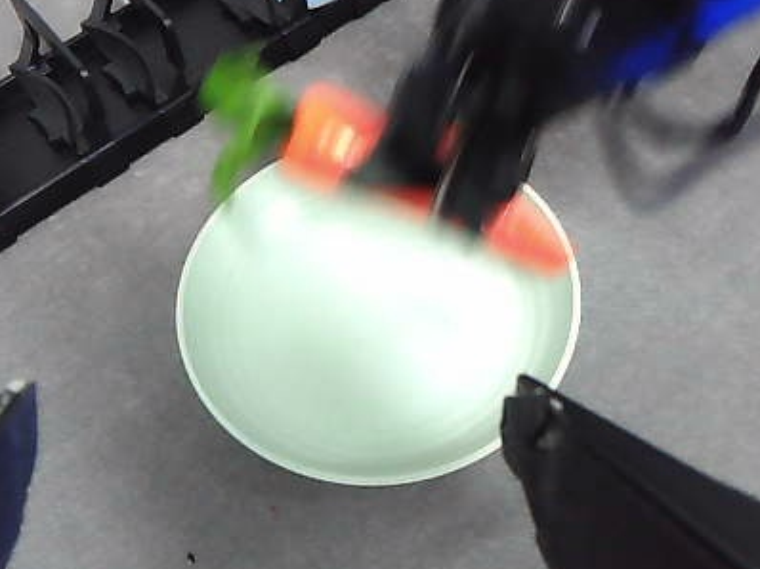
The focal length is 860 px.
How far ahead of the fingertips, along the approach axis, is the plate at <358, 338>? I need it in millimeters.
The plate at <358, 338>: 285 millimeters.
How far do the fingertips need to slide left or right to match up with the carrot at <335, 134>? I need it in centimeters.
2.0 centimeters to the right to line up with the carrot at <335, 134>.
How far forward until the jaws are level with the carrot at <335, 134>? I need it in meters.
Around 0.164 meters to go.
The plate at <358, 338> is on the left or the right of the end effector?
Right, I think.
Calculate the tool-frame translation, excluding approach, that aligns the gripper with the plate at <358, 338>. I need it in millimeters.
In the tool frame, pointing the fingers straight at the plate at <358, 338> calls for a shift of 44 millimeters to the right and 136 millimeters down.
